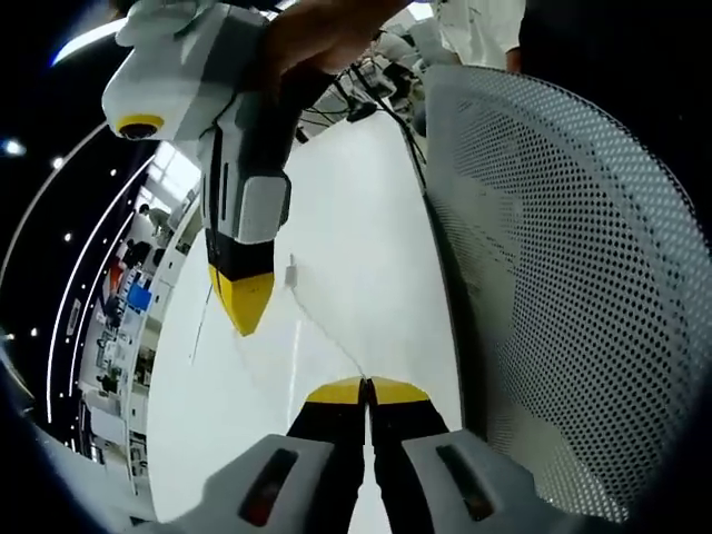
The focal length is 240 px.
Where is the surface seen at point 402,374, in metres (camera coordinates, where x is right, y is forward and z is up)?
(0.036, 0.196, -0.096)

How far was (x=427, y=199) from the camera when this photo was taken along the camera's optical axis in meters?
0.291

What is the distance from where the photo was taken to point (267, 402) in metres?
0.258

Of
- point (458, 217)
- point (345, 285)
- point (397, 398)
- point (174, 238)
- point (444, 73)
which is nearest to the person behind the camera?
point (397, 398)

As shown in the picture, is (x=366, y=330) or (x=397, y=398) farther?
(x=366, y=330)

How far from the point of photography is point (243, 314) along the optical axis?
0.121m

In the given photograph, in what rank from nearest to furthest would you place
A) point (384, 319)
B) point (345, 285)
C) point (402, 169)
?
point (384, 319), point (345, 285), point (402, 169)

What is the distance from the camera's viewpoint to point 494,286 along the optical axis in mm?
161

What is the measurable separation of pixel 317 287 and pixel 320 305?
0.099 feet

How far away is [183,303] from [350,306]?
0.777 metres

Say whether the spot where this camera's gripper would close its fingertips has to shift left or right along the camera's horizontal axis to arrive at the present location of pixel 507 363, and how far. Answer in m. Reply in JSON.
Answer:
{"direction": "right", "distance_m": 0.110}

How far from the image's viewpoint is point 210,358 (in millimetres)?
387

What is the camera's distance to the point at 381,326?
9.24 inches

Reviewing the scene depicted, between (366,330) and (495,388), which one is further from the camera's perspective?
(366,330)

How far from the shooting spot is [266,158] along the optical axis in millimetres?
89

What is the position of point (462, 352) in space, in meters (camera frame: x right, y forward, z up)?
(0.090, 0.189, -0.076)

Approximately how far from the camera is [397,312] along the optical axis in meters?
0.233

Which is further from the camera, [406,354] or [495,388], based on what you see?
[406,354]

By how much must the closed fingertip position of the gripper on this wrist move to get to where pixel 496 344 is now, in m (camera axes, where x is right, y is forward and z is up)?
(0.109, 0.033, -0.010)

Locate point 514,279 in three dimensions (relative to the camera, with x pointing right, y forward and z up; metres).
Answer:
(0.102, 0.135, -0.008)

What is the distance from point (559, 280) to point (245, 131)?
162 mm

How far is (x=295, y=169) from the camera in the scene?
2.061 feet

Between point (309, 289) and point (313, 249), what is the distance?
7.3cm

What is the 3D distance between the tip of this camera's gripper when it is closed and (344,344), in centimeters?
12.7

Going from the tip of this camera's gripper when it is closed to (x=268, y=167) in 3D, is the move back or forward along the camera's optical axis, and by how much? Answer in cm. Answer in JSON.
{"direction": "back", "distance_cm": 3.4}

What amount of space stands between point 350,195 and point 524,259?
1.026ft

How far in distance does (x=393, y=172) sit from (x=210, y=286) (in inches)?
21.71
